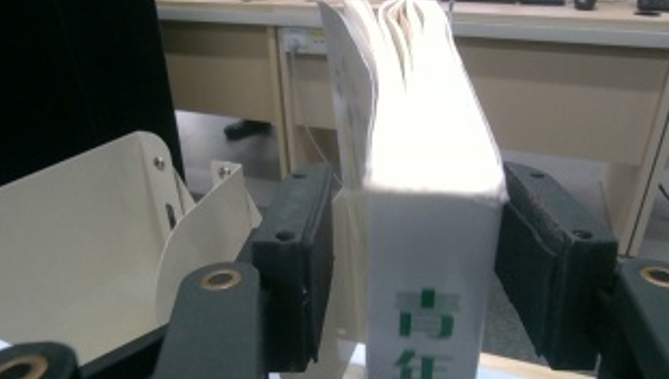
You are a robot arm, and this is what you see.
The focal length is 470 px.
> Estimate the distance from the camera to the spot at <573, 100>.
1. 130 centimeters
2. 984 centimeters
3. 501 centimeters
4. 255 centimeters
1
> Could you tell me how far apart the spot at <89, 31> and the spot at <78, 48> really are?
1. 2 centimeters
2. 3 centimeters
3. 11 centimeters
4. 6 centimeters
4
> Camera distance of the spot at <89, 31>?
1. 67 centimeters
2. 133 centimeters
2
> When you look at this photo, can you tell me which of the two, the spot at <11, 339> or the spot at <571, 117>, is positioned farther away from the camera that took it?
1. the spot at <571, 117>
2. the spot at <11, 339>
1
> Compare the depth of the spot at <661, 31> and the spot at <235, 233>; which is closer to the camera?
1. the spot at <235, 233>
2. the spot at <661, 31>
1
